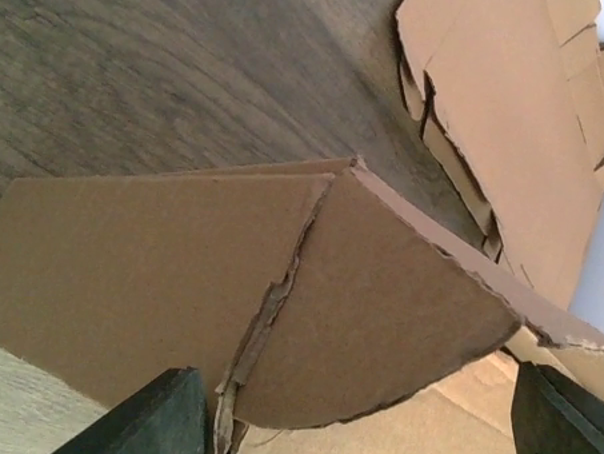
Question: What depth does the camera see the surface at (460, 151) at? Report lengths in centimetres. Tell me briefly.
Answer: I'd say 43.0 cm.

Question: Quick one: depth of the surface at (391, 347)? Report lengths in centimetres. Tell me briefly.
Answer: Close to 9.5 cm.

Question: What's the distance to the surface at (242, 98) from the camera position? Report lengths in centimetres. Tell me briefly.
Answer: About 31.3 cm.

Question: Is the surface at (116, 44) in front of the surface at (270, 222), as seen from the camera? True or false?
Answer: False.

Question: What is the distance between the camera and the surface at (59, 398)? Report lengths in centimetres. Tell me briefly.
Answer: Maybe 26.2 cm.

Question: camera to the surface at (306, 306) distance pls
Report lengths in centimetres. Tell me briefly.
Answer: 11.0 cm.

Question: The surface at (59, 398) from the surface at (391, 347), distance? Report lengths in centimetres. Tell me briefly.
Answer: The distance is about 22.1 cm.

